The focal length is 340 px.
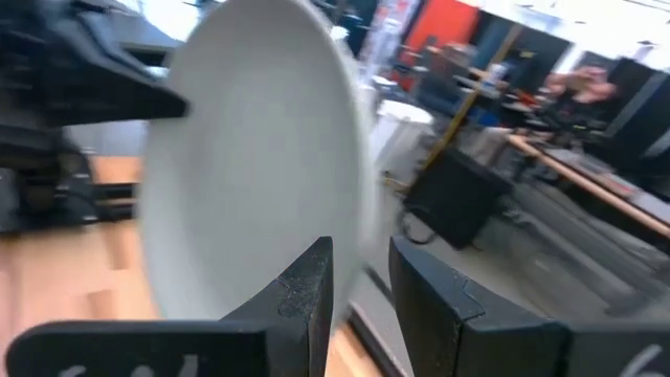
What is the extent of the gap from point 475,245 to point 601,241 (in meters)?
0.809

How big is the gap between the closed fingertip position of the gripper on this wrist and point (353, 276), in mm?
17

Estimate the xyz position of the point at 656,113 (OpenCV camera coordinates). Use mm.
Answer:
(2660, -632, 2764)

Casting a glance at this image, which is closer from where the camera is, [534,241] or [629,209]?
[629,209]

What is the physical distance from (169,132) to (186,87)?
1.39 inches

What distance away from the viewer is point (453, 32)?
3945 mm

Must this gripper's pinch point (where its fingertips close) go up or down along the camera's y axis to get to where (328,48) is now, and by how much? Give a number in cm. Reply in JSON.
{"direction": "up", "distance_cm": 7.8}

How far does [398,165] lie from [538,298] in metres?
1.519

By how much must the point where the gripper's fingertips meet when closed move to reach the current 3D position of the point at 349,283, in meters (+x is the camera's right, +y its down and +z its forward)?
(-0.005, 0.015, 0.012)

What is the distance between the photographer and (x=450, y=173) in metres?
2.423

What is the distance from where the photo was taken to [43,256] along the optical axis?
44.9 centimetres

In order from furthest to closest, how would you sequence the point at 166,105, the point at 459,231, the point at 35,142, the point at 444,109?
the point at 444,109 > the point at 459,231 > the point at 35,142 > the point at 166,105

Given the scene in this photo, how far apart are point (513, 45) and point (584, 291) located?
6.413 feet

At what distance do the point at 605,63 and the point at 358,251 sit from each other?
11.810 feet

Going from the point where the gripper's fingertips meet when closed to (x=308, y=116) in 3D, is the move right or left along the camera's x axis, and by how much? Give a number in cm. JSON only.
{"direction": "left", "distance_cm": 2.2}

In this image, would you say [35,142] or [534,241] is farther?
[534,241]

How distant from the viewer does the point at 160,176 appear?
23.8 cm

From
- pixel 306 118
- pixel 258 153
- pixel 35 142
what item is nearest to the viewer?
pixel 306 118

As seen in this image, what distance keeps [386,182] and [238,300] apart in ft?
9.506

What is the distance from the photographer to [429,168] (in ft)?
8.208

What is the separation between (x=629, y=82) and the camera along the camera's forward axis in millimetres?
2742

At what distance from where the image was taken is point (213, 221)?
21.8 cm

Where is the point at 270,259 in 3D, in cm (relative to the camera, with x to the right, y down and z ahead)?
(-3.3, 3.6, 17.9)

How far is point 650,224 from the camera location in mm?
1927

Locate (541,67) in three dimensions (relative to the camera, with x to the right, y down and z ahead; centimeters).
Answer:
(151.9, -89.4, 244.7)

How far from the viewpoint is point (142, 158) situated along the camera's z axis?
237 millimetres

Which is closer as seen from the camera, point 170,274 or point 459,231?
point 170,274
